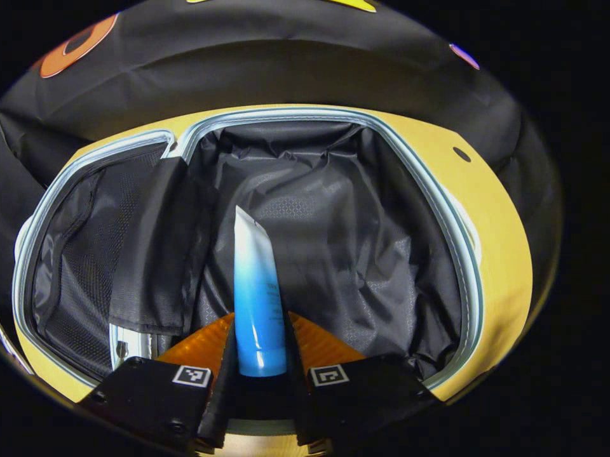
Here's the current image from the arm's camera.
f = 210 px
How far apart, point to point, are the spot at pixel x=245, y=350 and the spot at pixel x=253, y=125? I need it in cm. Around 23.4 centimeters, point to point.
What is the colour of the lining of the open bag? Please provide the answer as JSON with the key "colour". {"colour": "black"}
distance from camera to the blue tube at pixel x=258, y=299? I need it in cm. Approximately 12.1 centimeters.
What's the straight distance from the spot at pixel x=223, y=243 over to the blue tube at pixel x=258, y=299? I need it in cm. I'd say 7.2 centimeters.
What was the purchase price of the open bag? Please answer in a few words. Cannot be determined from the photo.
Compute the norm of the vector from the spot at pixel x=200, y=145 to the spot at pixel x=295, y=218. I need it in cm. approx 13.0 centimeters
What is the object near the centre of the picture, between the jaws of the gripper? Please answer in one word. Tube
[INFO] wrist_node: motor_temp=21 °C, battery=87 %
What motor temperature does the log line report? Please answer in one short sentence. The reported motor temperature is 21 °C.
